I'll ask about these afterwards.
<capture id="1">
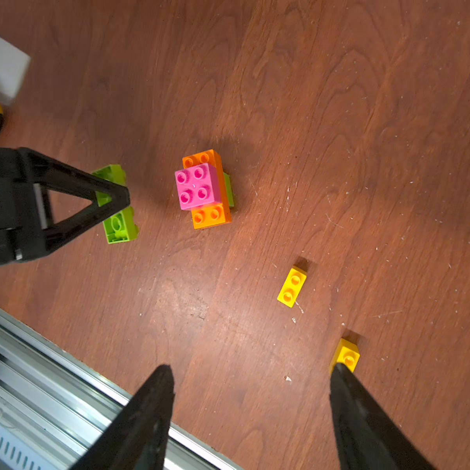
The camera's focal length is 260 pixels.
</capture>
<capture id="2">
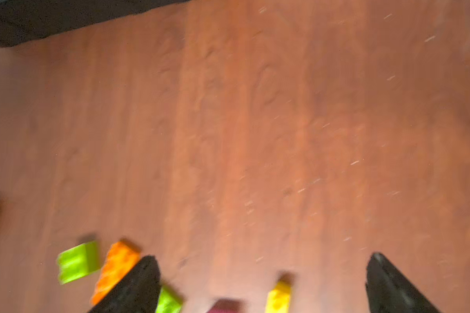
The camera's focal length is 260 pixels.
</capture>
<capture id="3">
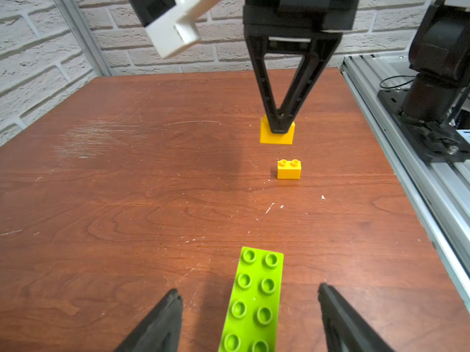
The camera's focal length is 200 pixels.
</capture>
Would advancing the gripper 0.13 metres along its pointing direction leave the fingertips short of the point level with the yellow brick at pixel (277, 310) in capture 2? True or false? False.
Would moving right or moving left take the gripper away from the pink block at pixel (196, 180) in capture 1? Right.
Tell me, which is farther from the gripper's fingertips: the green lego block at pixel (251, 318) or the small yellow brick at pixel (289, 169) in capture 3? The small yellow brick.
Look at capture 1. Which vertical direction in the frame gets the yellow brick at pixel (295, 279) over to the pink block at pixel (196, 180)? Up.
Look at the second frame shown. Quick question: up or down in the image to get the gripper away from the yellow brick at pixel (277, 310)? Up.
